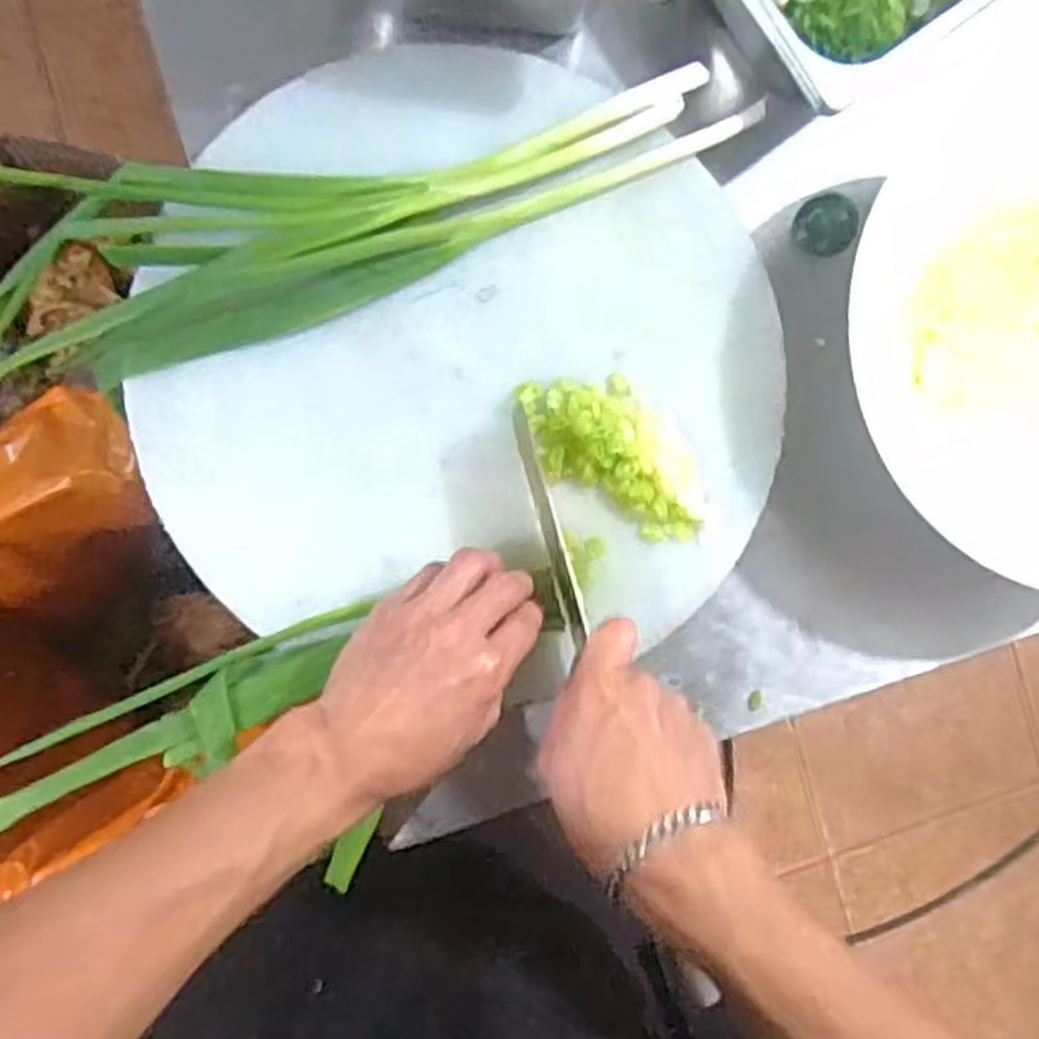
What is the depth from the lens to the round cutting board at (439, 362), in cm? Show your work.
Edge pixels: (126, 383), (785, 383)
Real size across the line of sight: about 37.5 cm
Size in the image = 785 - 126 = 659 px
Focal length: about 900 px
Distance = focal length * real size / size in the image = 900 * 37.5 / 659 = 51.2 cm
